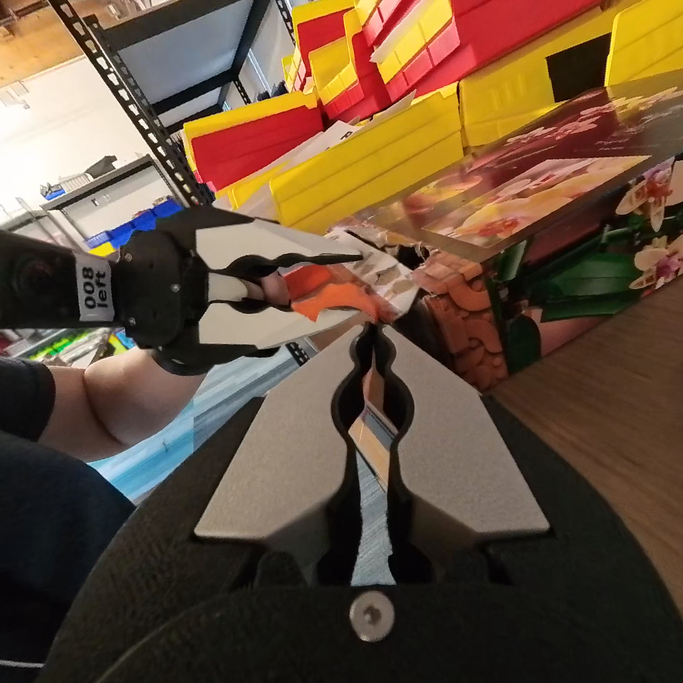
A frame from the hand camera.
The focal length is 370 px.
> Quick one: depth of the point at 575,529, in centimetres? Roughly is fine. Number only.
6
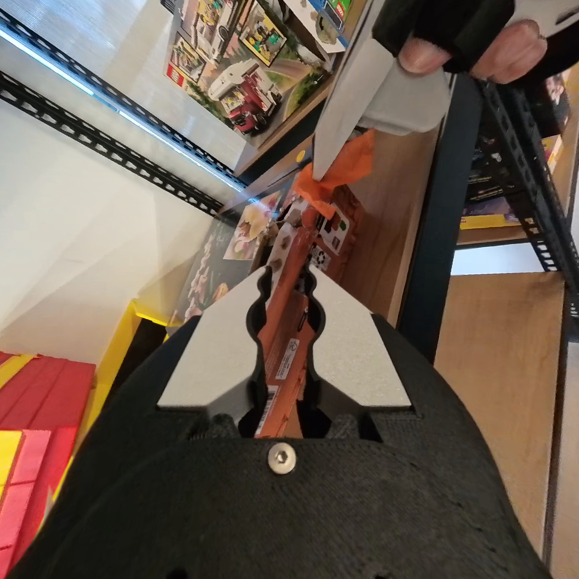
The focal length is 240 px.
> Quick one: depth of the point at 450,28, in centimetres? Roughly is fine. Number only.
10
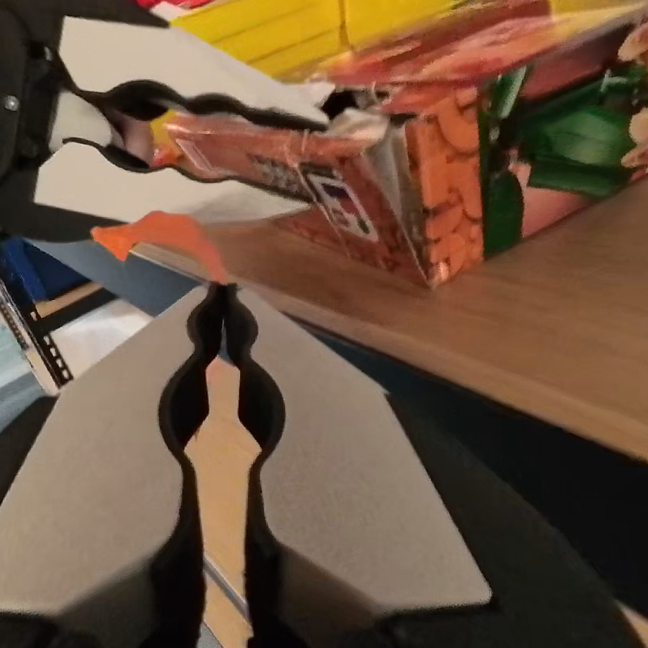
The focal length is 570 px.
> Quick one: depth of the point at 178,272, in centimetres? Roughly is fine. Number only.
30
